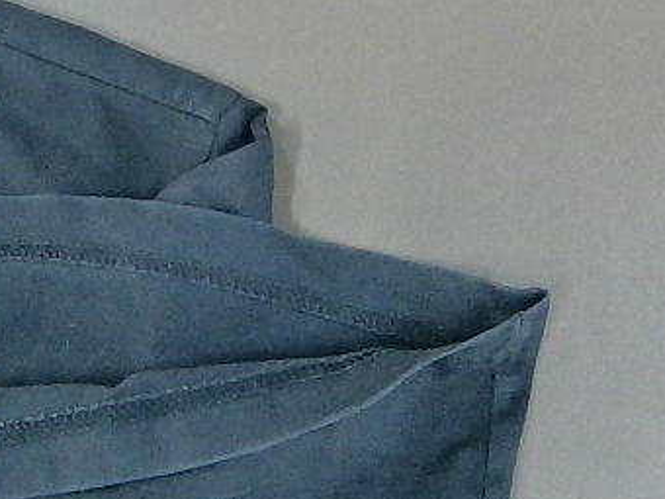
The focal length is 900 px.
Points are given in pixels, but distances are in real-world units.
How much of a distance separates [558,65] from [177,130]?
119mm

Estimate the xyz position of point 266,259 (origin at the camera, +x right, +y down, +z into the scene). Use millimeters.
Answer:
(-19, 3, 264)

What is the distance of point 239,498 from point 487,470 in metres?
0.069

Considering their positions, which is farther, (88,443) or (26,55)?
(26,55)

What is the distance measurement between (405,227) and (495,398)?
0.056 m

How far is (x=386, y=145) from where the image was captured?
282mm

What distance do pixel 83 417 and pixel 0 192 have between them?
0.244ft

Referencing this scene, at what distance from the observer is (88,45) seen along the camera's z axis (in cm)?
28.1

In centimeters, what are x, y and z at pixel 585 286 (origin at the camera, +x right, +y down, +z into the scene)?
(7.2, 1.1, 27.1)

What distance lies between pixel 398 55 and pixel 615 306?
9.9 cm

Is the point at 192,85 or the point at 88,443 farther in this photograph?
the point at 192,85

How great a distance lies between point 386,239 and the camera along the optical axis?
27.6cm

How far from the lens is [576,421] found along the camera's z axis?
26.1cm

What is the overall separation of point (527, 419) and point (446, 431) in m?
0.023

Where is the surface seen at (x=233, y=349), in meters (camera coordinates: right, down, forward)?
(-0.029, 0.029, 0.264)

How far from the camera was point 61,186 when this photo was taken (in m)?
0.271

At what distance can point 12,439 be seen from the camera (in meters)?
0.249

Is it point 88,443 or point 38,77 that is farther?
point 38,77

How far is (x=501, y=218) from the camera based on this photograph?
0.277m

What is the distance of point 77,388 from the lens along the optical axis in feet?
0.828

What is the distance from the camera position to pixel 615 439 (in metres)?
0.259
